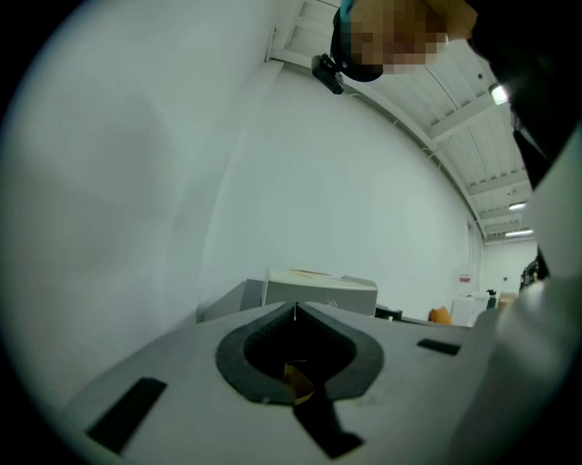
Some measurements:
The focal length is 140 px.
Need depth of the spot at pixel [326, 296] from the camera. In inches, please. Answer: Around 9.0 inches
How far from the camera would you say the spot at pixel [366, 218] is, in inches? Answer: Around 27.1 inches
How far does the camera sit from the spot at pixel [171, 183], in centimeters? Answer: Around 41.1 centimeters
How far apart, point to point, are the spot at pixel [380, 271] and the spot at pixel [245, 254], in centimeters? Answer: Around 71.6 centimeters
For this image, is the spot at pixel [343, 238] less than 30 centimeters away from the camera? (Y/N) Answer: N
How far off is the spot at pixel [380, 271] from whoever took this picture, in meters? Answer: Around 0.684 meters
